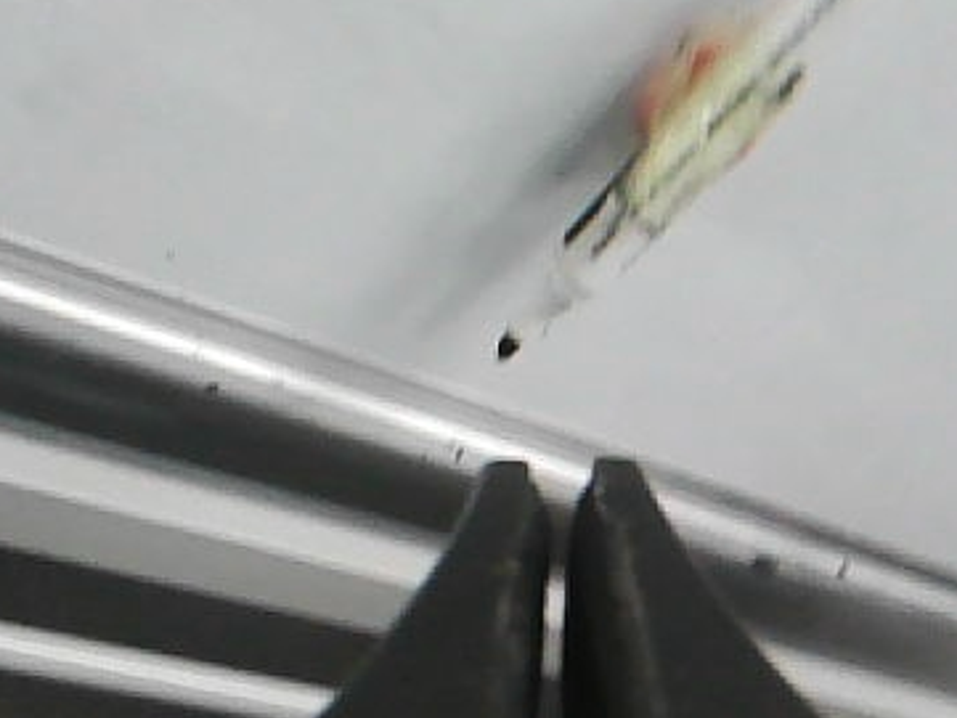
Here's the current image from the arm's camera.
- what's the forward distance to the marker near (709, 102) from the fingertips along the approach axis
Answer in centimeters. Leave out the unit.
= 14.6
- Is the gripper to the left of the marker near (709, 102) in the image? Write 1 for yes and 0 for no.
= 1
